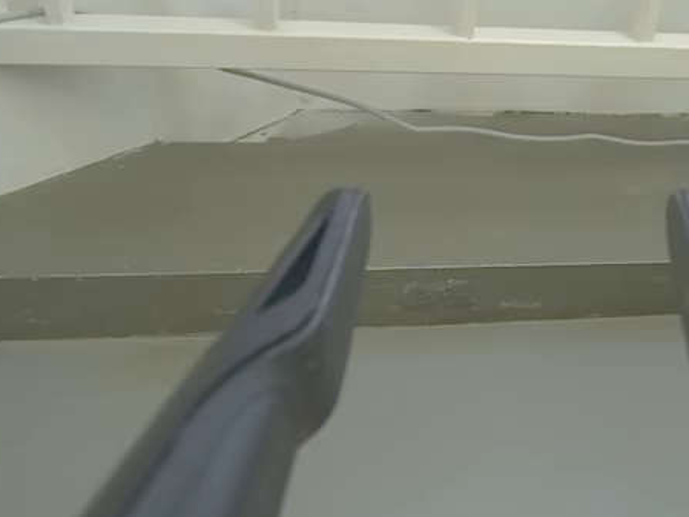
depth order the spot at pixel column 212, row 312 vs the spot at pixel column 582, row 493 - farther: The spot at pixel column 212, row 312.
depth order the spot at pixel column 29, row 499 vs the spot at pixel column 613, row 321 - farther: The spot at pixel column 613, row 321.
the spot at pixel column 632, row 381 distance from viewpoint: 0.690 m.
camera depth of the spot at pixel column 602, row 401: 0.675 m.
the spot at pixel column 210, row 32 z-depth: 0.719 m.
